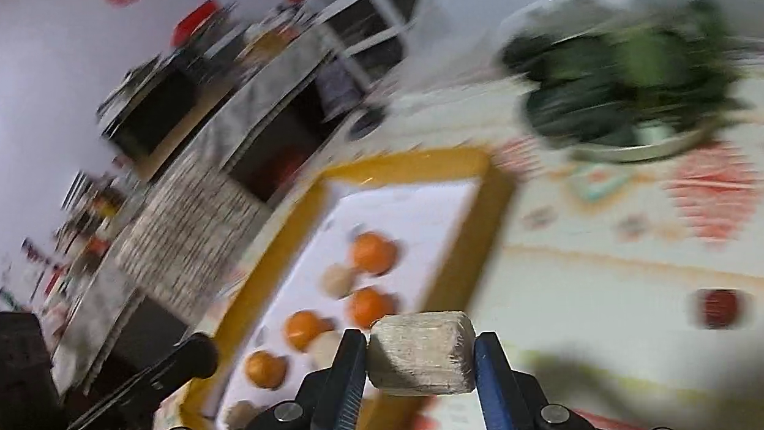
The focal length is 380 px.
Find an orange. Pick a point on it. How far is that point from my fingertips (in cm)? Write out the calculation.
Where the fingertips would meet: at (419, 347), depth ~ 12.9 cm
Orange: at (373, 253), depth ~ 30.2 cm
Forward = object depth - fingertip depth = 30.2 - 12.9 = 17.3 cm
Right of the fingertips ~ -3.6 cm
Down from the fingertips ~ -2.9 cm
Total distance = sqrt(forward**2 + right**2 + down**2) = sqrt(17.3**2 + (-3.6)**2 + (-2.9)**2) = 17.9 cm
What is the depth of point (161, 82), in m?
1.06
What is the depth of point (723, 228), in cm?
17.4
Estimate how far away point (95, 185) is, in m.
1.08
